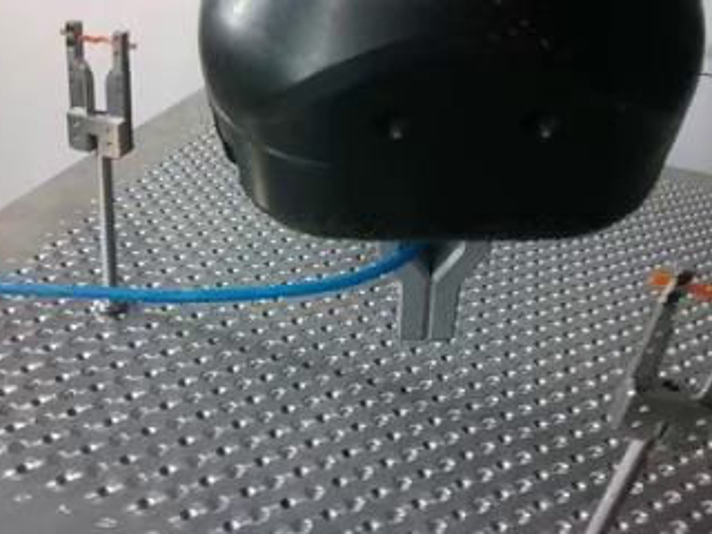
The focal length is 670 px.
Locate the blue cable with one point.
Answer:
(152, 294)

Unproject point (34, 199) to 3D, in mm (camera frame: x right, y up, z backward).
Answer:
(-247, 52, -531)

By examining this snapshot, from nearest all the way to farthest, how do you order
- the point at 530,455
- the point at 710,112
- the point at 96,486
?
1. the point at 96,486
2. the point at 530,455
3. the point at 710,112

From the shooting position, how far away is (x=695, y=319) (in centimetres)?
51.5

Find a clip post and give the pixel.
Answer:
(99, 105)

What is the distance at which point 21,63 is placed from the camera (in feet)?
4.892

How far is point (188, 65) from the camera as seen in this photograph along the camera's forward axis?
138.1cm

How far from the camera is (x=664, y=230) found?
65.3cm

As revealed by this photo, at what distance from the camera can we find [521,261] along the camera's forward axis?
1.830 feet

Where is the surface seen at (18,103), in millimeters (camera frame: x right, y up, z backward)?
(-752, 365, -1546)

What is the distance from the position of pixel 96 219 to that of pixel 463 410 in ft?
1.025

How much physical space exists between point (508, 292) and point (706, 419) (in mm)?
289

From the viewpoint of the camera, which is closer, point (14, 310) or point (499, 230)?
point (499, 230)

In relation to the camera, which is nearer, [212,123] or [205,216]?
[205,216]

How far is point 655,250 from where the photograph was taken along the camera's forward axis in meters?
0.611

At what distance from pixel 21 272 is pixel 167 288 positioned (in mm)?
94

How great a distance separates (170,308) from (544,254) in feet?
1.030

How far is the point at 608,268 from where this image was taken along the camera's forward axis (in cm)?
57.0

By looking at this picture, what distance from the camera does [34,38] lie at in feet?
4.772
